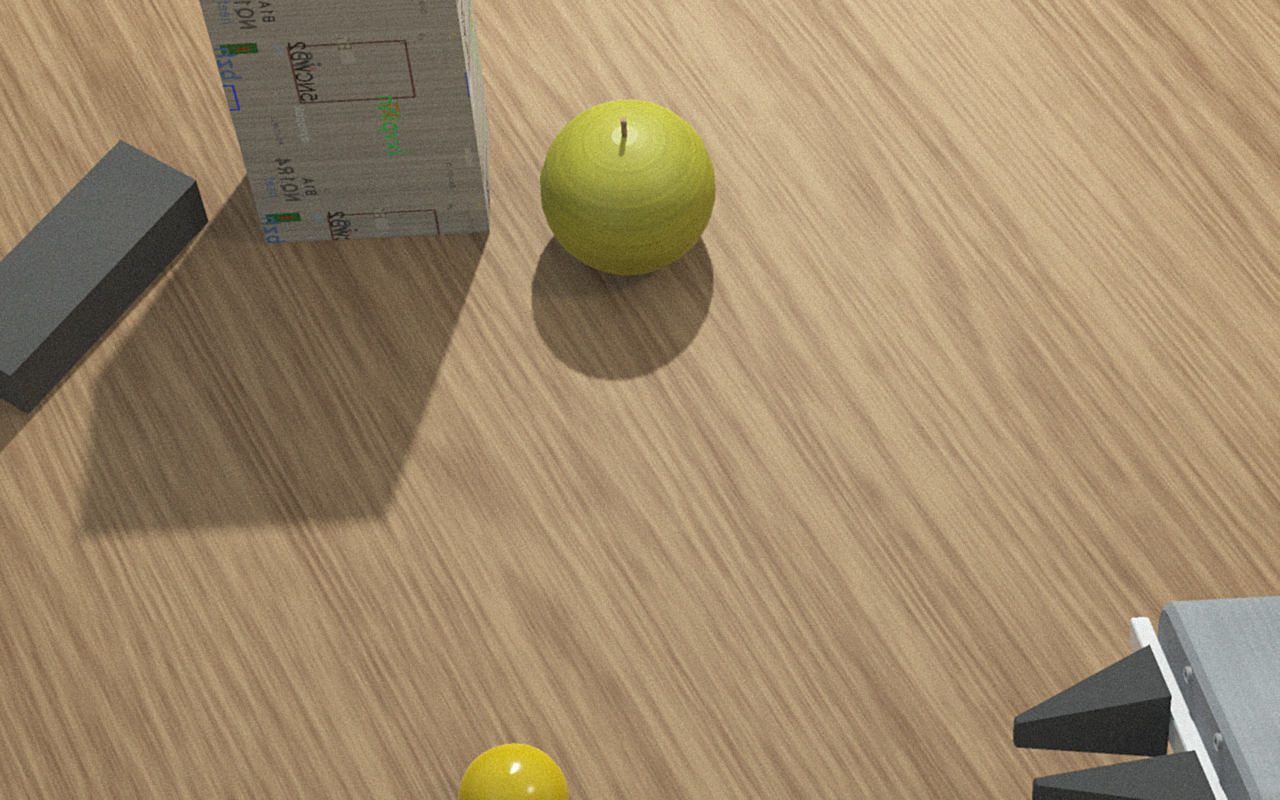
Prompt: What's the distance from my viewpoint to the block at 89,266? (Unit: centimetres) Round it. Format: JSON
Response: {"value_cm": 98}

Prompt: Could you estimate how far the point at 1099,759 is from the camera? (Unit: centimetres) Round it. Format: JSON
Response: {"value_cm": 88}

Prompt: Which one is deeper in the image, the point at 467,787 or the point at 42,219? Format: JSON
Response: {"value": "point at 42,219"}

Prompt: camera to the point at 636,125 distance pls
(Unit: centimetres) Round it. Format: JSON
Response: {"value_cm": 96}

Prompt: Let me know the depth of the point at 687,192. (Unit: centimetres) Round it. Format: JSON
Response: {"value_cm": 96}

Prompt: how far away is the point at 321,160 from the camera in this shot
(Unit: centimetres) Round it. Format: JSON
Response: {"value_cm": 97}

